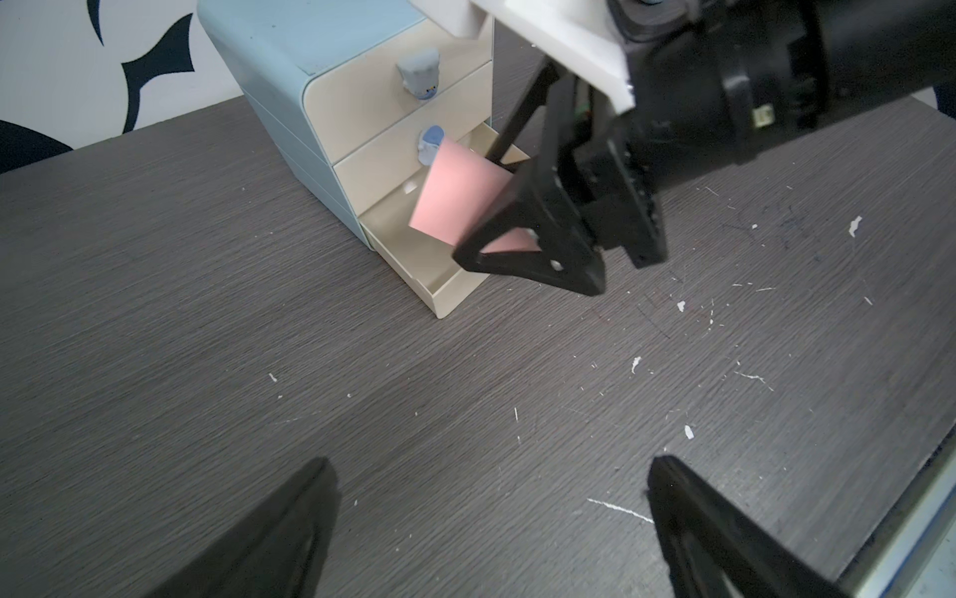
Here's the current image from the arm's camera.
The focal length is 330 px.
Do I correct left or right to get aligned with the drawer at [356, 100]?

Left

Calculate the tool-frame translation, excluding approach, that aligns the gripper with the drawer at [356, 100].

Left 8 centimeters; up 9 centimeters

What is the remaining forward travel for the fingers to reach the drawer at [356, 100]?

About 18 centimeters

